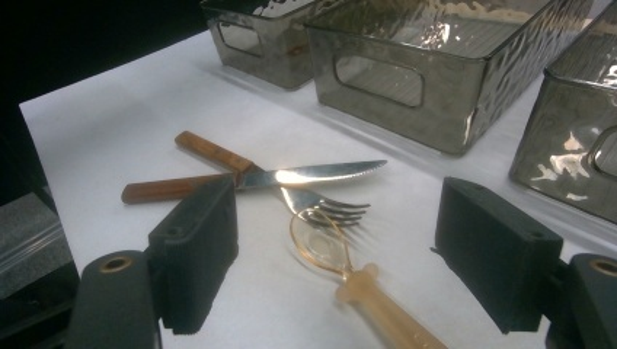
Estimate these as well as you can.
Q: So is point <559, 272> further from the camera than 13 centimeters, would you say?
A: No
B: Yes
A: A: No
Q: what depth is point <495, 240> at
A: 23 centimeters
B: 40 centimeters
C: 13 centimeters
D: 7 centimeters
A: D: 7 centimeters
Q: In terms of distance to the camera, which is greater: point <146, 39> or point <528, 224>?
A: point <528, 224>
B: point <146, 39>
A: B: point <146, 39>
Q: Given 3.7 centimeters, is point <459, 197> nearer the camera than that?
A: No
B: Yes
A: A: No
Q: Guess how far point <29, 22> is from the lens.
A: 79 centimeters
B: 53 centimeters
A: A: 79 centimeters
Q: Find the depth of point <498, 154>.
A: 23 centimeters
B: 3 centimeters
C: 11 centimeters
D: 6 centimeters
A: A: 23 centimeters
Q: how far away is point <459, 197> from point <498, 154>
A: 33 centimeters
B: 17 centimeters
A: B: 17 centimeters
